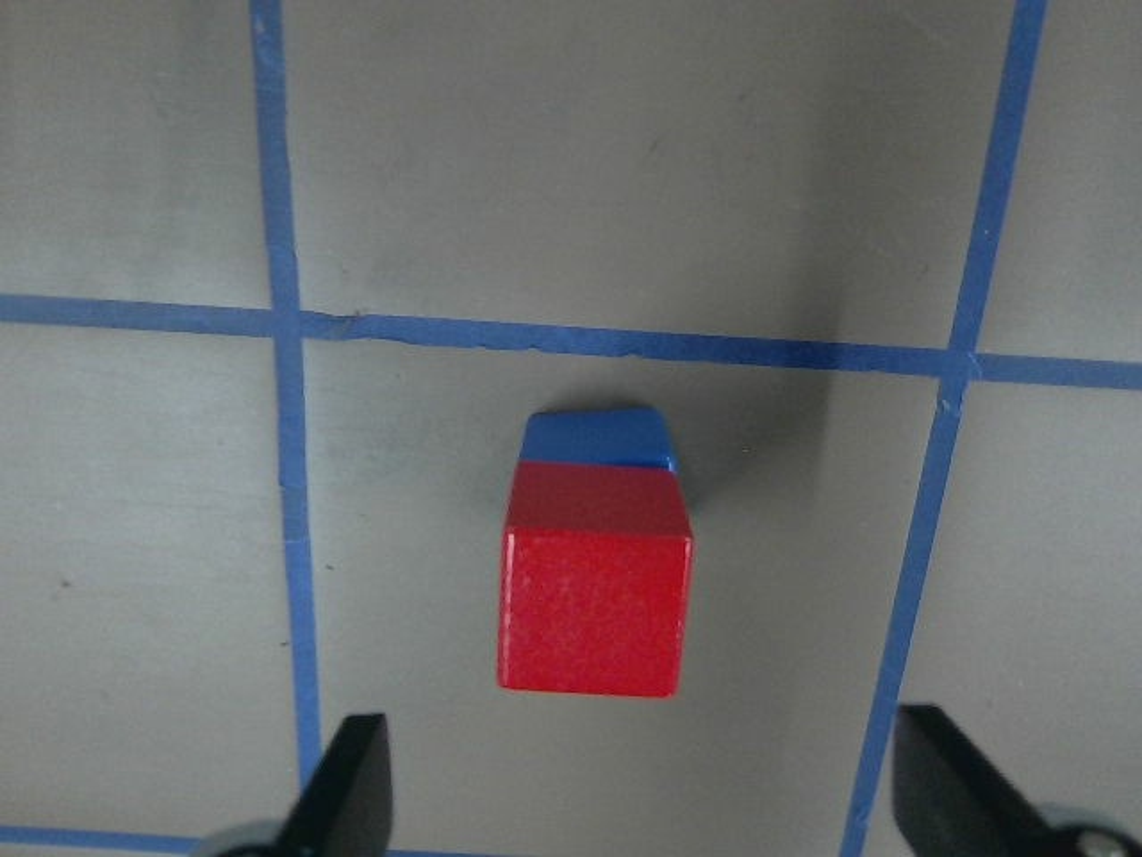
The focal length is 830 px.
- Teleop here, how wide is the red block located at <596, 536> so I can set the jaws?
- 5.1 cm
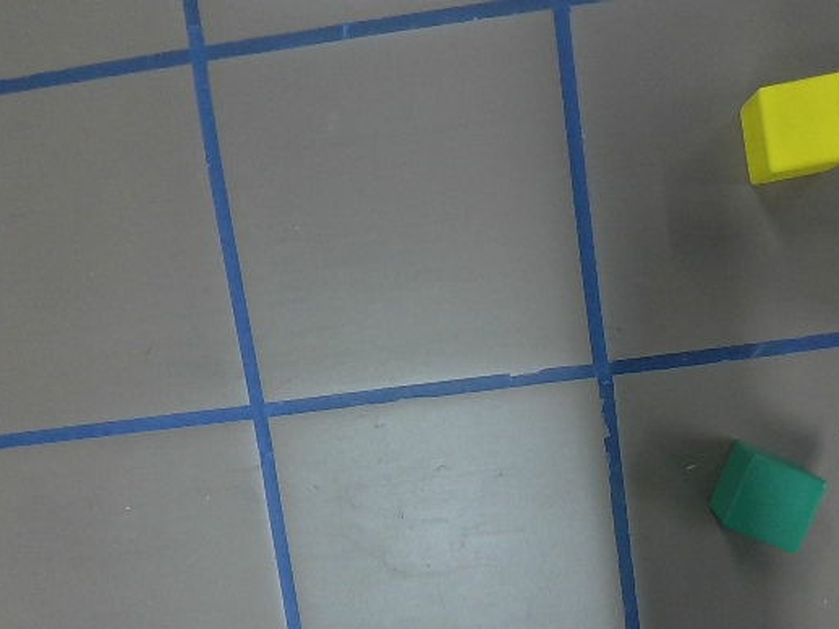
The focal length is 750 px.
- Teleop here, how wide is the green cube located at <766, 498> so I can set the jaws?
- 6.2 cm
